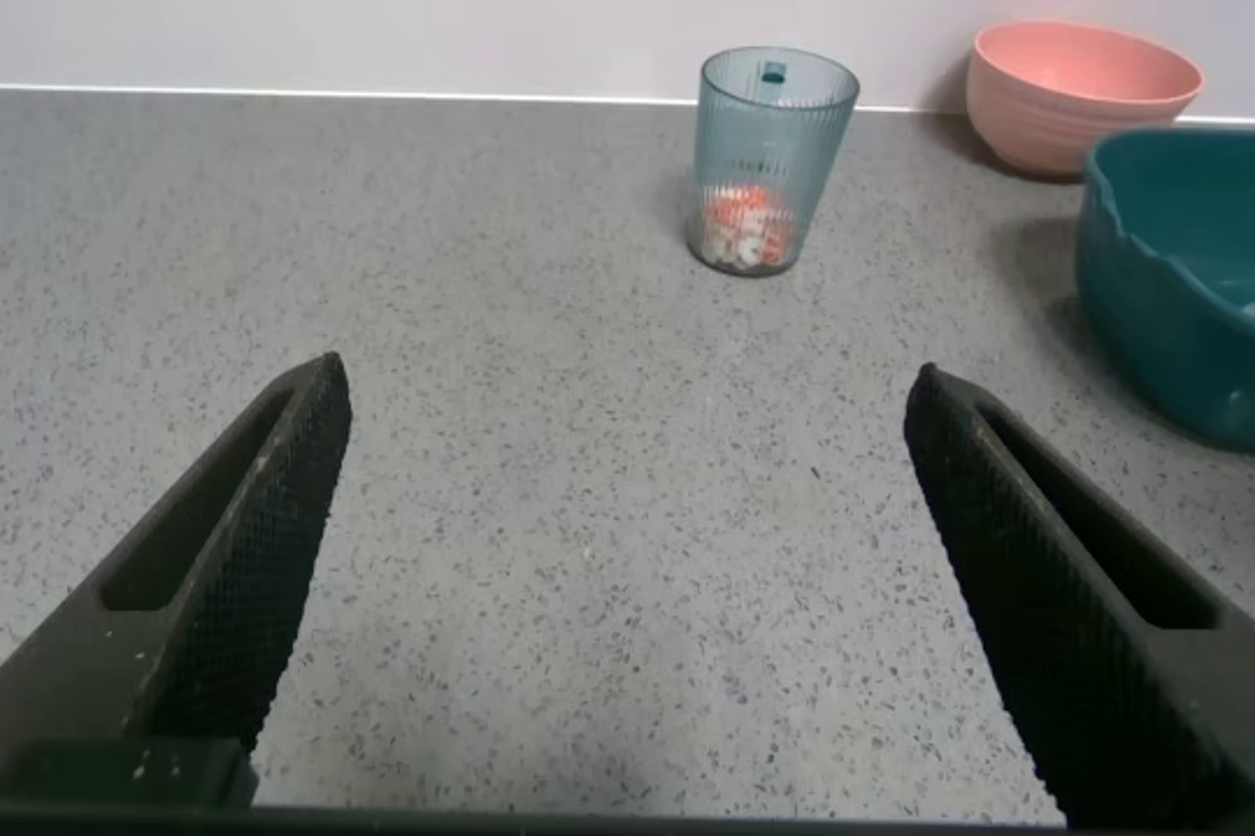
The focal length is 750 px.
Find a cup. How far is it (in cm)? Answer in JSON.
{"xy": [775, 159], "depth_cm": 40.8}
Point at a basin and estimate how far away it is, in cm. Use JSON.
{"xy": [1207, 314], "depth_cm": 32.5}
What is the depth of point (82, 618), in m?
0.071
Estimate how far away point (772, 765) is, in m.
0.258
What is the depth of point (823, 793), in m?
0.252
